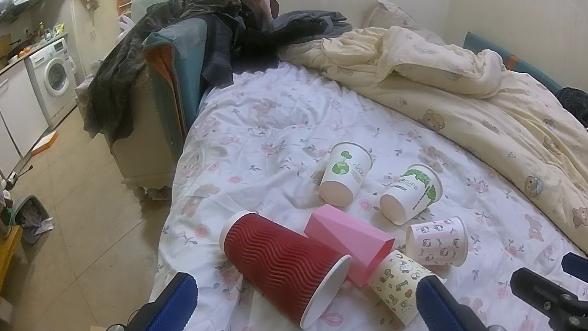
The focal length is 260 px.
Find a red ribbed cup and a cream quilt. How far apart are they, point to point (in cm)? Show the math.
Red ribbed cup: pixel (298, 273), depth ≈ 22.2 cm
Cream quilt: pixel (499, 113), depth ≈ 55.1 cm
Difference in the image plane ≈ 63.5 cm
Depth difference = 55.1 − 22.2 = 32.9 cm
Total distance = √(difference in the image plane² + depth difference²) = √(63.5² + 32.9²) = 71.5 cm
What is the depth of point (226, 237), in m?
0.267
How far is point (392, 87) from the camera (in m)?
0.590
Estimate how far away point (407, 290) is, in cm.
24.0
